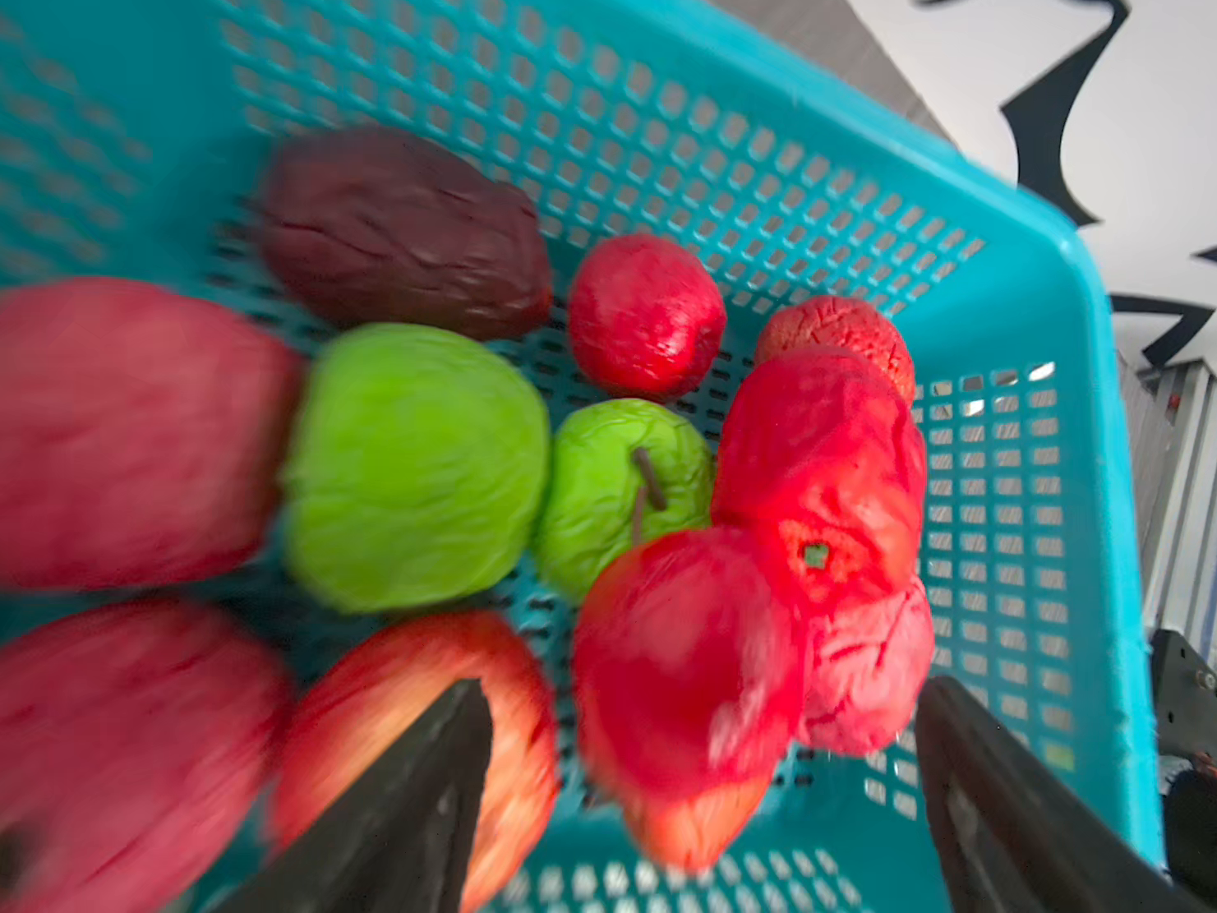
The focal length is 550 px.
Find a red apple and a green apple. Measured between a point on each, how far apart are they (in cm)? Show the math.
Red apple: pixel (648, 315), depth ~ 17.4 cm
Green apple: pixel (593, 493), depth ~ 15.5 cm
Offset across the image ~ 5.2 cm
Depth offset = 17.4 - 15.5 = 1.9 cm
Straight-line distance = sqrt(offset across the image**2 + depth offset**2) = sqrt(5.2**2 + 1.9**2) = 5.5 cm
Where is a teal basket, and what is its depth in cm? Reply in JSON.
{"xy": [106, 65], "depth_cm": 13.7}
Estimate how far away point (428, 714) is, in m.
0.08
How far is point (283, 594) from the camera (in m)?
0.16
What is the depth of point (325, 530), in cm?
12.5
